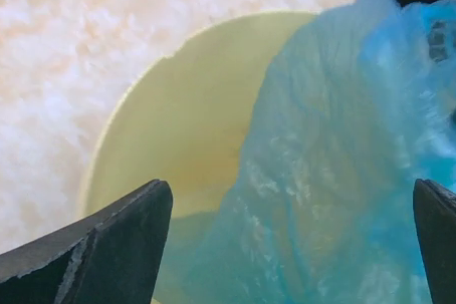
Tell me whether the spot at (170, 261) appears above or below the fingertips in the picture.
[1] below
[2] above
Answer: 1
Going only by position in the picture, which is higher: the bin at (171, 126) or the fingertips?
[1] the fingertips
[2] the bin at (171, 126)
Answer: 2
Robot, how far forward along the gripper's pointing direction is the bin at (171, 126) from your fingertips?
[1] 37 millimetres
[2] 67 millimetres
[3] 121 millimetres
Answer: 2
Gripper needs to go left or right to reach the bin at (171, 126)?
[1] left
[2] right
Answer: 1
